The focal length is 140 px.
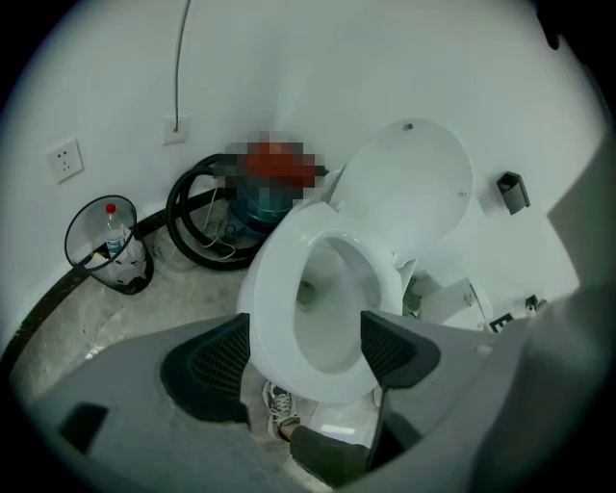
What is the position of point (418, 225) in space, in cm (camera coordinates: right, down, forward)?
(33.4, -5.5, 38.1)

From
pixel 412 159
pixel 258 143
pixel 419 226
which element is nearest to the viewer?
pixel 412 159

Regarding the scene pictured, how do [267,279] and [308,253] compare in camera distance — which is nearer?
[267,279]

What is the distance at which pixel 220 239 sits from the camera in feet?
1.97

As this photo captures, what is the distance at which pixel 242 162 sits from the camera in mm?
473

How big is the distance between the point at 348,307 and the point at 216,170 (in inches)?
26.74

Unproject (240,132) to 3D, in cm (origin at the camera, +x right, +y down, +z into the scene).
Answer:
(-31.8, -52.0, 54.4)

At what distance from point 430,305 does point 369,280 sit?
0.66 metres

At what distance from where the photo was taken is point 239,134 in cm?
54.9

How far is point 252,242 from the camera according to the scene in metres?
0.68

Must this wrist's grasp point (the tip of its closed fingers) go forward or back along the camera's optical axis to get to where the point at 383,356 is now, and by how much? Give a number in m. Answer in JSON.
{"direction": "back", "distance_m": 0.051}

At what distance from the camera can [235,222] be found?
0.60m

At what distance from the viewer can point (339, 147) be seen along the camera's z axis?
2.202 ft

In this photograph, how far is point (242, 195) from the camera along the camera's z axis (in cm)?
53.2

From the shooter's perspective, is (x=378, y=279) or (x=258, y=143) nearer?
(x=378, y=279)

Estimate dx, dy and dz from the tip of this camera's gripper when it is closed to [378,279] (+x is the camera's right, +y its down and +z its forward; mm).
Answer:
(183, 45, 258)

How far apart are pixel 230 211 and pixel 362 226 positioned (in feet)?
1.89

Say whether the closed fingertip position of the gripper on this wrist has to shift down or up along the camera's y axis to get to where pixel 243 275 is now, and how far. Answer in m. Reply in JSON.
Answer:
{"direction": "down", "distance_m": 0.084}

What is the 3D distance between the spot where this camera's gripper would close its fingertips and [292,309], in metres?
0.12

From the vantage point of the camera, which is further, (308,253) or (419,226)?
(419,226)

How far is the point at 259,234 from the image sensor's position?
655 mm

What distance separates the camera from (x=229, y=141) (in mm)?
533

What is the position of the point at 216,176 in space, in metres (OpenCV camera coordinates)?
(-0.361, -0.263, 0.484)

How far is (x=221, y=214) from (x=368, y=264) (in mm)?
712

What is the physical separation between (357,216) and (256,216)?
0.39m

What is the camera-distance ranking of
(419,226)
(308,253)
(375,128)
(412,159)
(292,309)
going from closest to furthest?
(292,309)
(308,253)
(412,159)
(419,226)
(375,128)

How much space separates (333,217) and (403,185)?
22.9 centimetres
